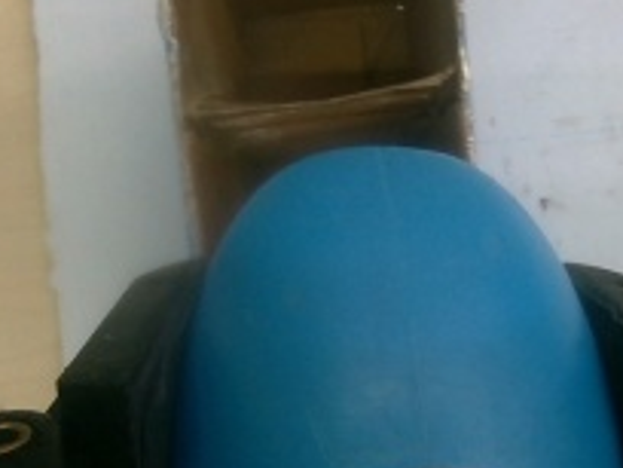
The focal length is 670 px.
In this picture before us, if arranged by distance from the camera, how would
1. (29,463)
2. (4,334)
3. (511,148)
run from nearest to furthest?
(29,463)
(511,148)
(4,334)

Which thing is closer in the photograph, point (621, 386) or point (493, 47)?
point (621, 386)

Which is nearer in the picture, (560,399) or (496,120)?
(560,399)

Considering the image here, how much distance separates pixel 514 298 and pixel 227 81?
10.97 inches

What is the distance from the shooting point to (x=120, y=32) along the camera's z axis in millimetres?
423

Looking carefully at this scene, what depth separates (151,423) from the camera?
0.074m

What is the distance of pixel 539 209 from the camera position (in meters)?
0.399

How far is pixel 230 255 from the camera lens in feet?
0.288

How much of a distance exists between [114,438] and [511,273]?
5.0 centimetres

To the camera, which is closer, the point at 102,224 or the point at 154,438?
the point at 154,438

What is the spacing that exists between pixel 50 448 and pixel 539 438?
5.1 cm

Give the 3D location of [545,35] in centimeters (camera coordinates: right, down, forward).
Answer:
(14.0, -11.9, 40.1)

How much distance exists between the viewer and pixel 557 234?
1.305ft

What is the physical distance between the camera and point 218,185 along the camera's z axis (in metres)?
0.275

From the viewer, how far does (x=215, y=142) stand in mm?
279

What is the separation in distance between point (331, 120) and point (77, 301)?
224 millimetres

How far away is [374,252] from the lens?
8.0 cm

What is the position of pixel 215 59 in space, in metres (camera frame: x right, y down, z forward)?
(-0.044, -0.080, 0.310)

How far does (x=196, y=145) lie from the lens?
0.832 ft

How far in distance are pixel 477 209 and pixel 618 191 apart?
1.148 ft

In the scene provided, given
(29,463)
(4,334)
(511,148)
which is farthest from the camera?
(4,334)

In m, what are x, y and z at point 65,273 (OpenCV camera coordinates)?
(-0.156, 0.026, 0.423)

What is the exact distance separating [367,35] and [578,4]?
0.127m
